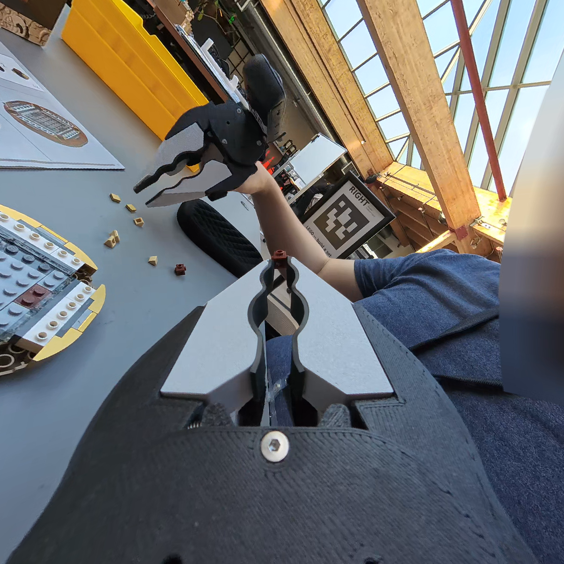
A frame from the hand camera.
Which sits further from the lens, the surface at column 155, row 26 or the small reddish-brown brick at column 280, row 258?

The surface at column 155, row 26

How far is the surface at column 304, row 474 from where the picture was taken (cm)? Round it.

5 cm

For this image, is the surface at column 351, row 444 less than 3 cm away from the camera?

No

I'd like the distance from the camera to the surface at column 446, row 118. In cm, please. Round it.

402 cm

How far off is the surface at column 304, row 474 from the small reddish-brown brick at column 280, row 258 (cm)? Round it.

11 cm

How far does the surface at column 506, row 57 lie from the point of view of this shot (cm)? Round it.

421 cm

